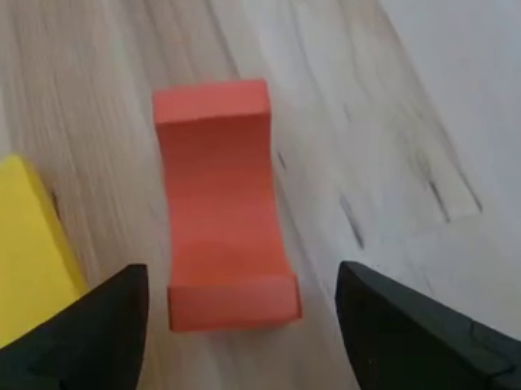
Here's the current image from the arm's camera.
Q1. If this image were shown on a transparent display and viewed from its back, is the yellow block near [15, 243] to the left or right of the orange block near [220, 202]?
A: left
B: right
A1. B

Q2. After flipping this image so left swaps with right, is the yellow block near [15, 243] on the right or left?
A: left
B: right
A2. B

